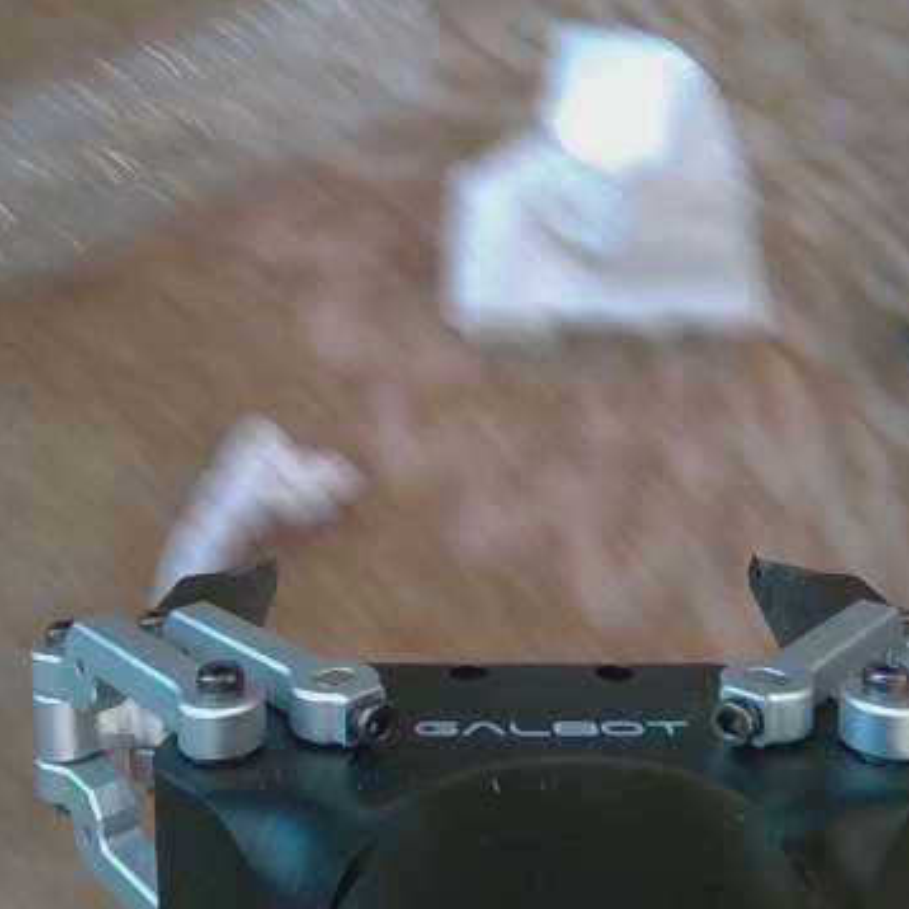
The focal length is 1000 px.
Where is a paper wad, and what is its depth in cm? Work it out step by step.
Position in the image: (605, 204)
Opposite edges: (602, 28), (605, 328)
Span in the image = sqrt((605 - 602)^2 + (328 - 28)^2) = 300 px
Physical span ≈ 12.2 cm
Distance from the camera = focal length * physical span / span in the image = 1000 * 12.2 / 300 = 40.7 cm
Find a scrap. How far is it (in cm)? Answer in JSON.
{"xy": [265, 491], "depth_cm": 33.9}
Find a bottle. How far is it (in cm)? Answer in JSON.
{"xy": [128, 143], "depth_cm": 34.3}
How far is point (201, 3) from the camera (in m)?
0.43
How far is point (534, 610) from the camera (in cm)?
35.0
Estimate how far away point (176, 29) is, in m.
0.42
